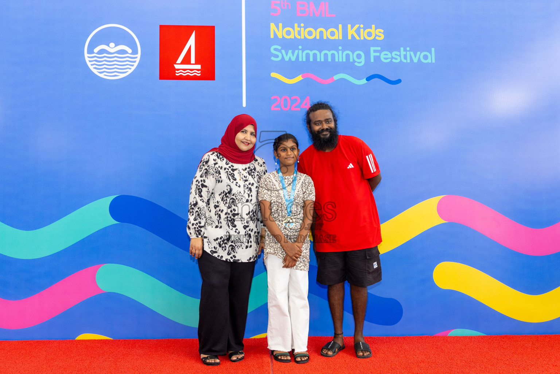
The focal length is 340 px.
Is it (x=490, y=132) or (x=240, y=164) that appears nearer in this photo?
(x=240, y=164)

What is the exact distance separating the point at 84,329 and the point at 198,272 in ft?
3.27

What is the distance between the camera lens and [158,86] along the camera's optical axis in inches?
108

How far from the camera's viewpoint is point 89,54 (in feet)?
8.95

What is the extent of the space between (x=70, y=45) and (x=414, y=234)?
3.17 metres

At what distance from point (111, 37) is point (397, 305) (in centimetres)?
316

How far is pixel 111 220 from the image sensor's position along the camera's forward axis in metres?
2.72

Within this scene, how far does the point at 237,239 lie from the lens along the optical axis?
2299 millimetres

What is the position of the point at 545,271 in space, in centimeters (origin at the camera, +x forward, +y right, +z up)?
(287, 223, -70)

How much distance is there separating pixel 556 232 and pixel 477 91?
136cm

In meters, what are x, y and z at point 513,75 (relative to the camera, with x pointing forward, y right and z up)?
(2.87, 1.96, 0.94)

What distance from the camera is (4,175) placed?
2691 mm

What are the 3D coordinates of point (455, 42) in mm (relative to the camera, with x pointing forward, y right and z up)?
(2855, 1464, 1202)

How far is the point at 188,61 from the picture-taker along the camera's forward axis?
275 cm

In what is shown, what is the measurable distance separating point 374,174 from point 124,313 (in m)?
2.23

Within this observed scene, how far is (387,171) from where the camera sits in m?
2.82

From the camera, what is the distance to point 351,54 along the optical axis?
111 inches

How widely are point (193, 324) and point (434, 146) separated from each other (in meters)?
2.45

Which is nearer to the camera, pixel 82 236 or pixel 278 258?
pixel 278 258

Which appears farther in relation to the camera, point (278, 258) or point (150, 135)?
point (150, 135)

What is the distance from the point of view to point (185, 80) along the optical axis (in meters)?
2.75
